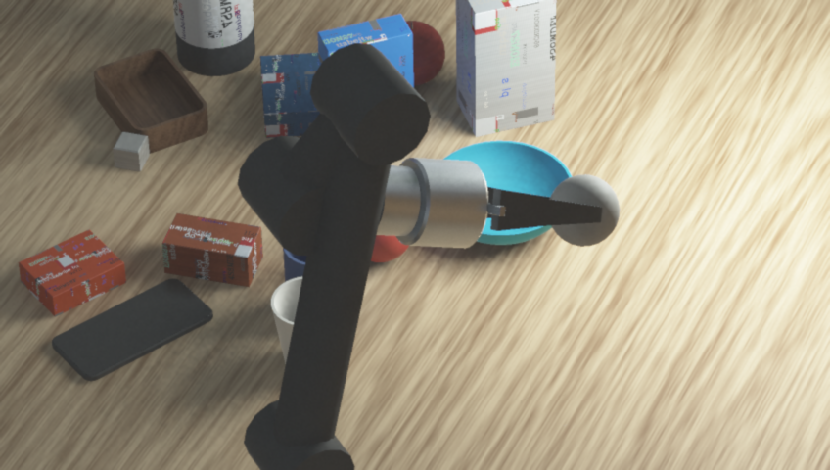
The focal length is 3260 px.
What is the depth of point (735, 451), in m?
3.18
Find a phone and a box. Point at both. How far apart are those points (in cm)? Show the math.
Phone: pixel (132, 329), depth ≈ 331.2 cm
Box: pixel (288, 93), depth ≈ 355.5 cm
Gap in the image plane ≈ 29.1 cm
Depth gap = 355.5 − 331.2 = 24.3 cm
Total distance = √(gap in the image plane² + depth gap²) = √(29.1² + 24.3²) = 37.9 cm
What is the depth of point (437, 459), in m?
3.18
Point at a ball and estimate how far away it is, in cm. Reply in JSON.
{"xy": [590, 196], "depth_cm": 299.5}
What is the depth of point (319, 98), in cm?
280.7
